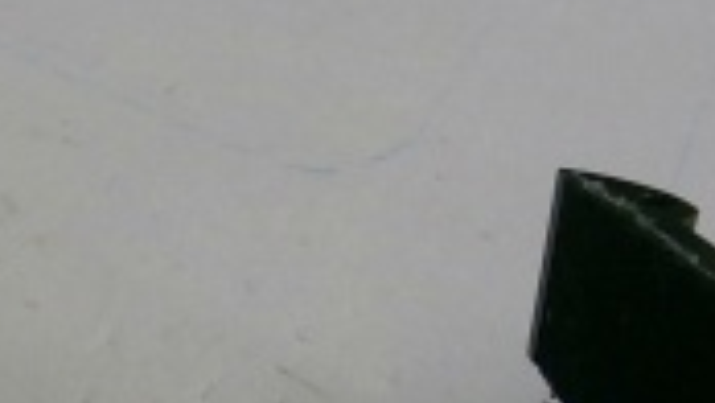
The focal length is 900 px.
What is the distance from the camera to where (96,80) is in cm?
28.6

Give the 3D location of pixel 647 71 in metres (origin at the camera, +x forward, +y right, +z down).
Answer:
(0.321, 0.092, -0.041)

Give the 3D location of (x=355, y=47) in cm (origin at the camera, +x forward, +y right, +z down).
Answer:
(31.3, -0.2, -5.2)

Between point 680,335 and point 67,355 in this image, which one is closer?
point 680,335

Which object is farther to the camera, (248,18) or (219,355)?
(248,18)

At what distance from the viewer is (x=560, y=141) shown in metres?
0.29

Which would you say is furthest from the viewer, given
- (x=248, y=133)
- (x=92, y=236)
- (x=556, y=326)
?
(x=248, y=133)

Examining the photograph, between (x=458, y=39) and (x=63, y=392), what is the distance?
0.612 feet

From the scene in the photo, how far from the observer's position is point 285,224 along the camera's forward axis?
0.825 feet

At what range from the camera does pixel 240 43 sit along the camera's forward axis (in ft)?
1.01

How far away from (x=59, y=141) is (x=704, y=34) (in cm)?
22.2

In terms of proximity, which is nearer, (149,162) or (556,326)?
(556,326)

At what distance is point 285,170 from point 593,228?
16.6 cm

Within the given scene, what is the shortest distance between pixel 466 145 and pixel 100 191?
111mm

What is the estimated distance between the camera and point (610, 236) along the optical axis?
0.10 metres

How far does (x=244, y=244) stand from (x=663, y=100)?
0.15 meters

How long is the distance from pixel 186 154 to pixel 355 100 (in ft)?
0.19

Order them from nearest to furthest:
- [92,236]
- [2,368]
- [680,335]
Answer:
1. [680,335]
2. [2,368]
3. [92,236]

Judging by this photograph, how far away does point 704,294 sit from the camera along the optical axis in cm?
9.0

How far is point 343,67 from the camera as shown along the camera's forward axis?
30.5 centimetres

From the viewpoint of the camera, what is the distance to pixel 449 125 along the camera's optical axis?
0.29m

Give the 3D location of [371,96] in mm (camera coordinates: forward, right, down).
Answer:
(296, 3, -33)

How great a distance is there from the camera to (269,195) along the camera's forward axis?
258 millimetres
